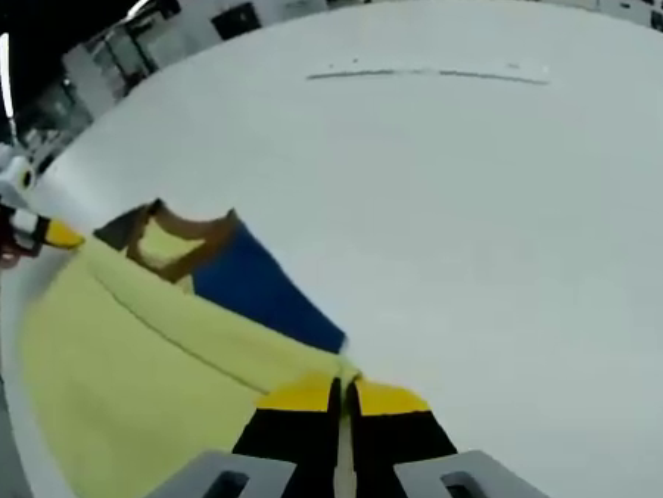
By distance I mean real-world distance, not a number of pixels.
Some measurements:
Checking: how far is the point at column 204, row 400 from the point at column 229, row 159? about 224 mm
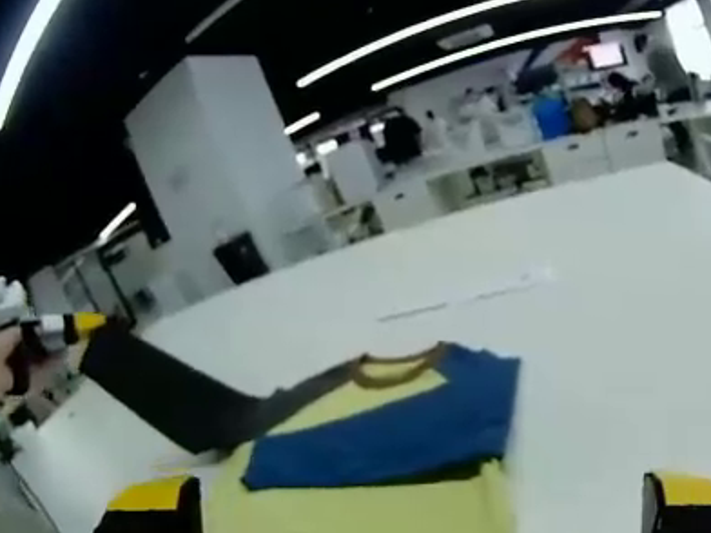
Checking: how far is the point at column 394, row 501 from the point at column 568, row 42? about 9357 mm
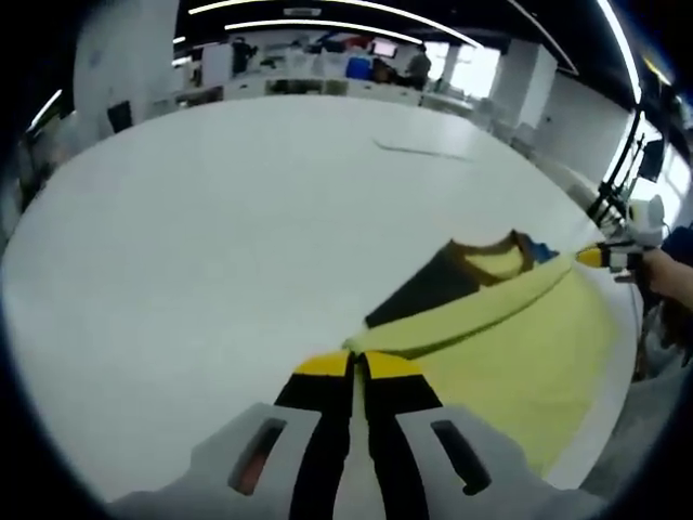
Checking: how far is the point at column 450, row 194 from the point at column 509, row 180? about 266 mm
